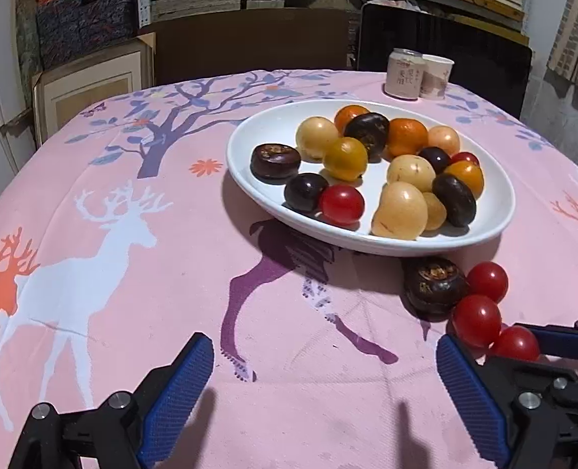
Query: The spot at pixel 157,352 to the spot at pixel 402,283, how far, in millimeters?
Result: 153 mm
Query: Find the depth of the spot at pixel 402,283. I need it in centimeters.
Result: 18.7 cm
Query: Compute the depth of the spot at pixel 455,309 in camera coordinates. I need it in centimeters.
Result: 15.2 cm
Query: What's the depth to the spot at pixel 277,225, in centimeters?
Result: 22.5 cm
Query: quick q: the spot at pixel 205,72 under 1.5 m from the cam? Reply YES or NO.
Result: YES
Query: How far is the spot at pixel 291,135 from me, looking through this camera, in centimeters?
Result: 31.7 cm
